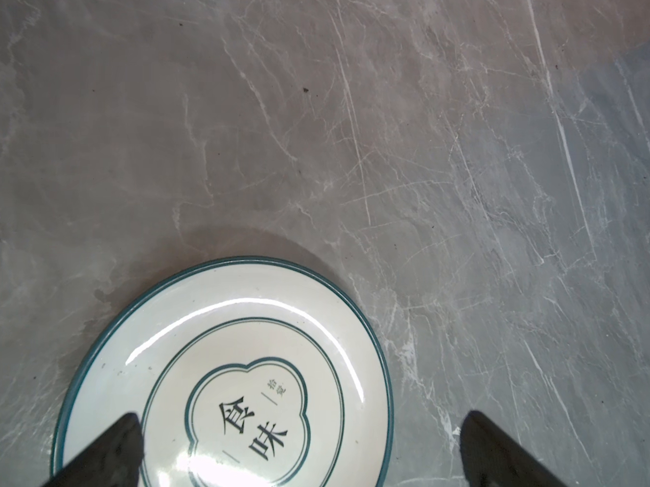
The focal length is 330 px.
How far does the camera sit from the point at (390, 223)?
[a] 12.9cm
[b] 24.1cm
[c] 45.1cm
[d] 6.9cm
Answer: [b]
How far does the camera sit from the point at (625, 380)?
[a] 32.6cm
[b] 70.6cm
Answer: [a]
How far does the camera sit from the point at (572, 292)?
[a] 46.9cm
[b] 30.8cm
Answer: [b]
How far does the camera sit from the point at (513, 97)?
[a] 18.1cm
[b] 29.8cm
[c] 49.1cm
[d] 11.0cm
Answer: [b]
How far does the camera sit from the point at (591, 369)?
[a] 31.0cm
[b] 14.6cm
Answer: [a]
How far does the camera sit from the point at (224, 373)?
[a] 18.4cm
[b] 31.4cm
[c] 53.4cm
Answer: [a]
